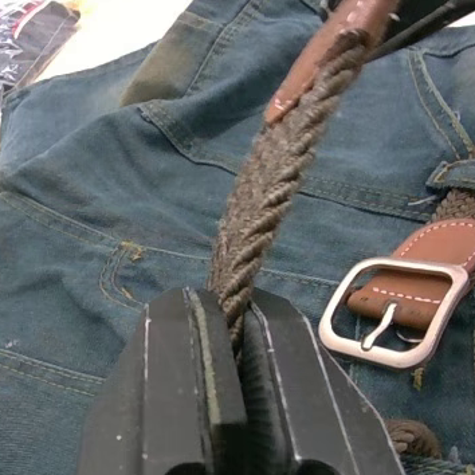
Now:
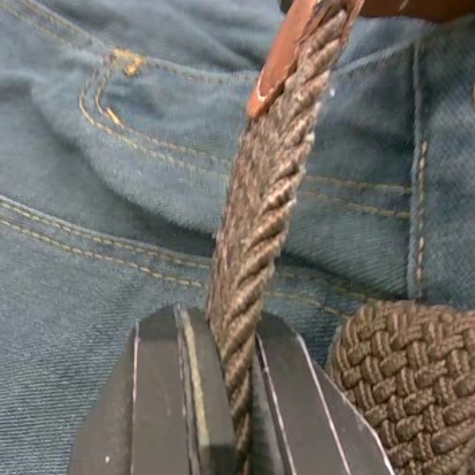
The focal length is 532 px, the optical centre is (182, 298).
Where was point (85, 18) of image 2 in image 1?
[98, 221]
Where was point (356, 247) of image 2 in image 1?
hidden
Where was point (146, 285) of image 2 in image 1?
hidden
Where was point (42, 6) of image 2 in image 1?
[65, 217]
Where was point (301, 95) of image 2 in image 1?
moved
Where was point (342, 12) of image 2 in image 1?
moved
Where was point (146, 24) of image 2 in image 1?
[143, 220]
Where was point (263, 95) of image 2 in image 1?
on the gripper
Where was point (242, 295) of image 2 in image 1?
moved
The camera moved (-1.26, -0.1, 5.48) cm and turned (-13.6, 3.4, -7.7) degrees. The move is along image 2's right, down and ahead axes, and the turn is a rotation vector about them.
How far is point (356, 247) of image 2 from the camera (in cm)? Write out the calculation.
Match in image 1: hidden, so can't triangulate
Depth: about 12.4 cm
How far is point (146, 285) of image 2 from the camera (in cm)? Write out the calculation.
Match in image 1: hidden, so can't triangulate
Depth: about 15.5 cm
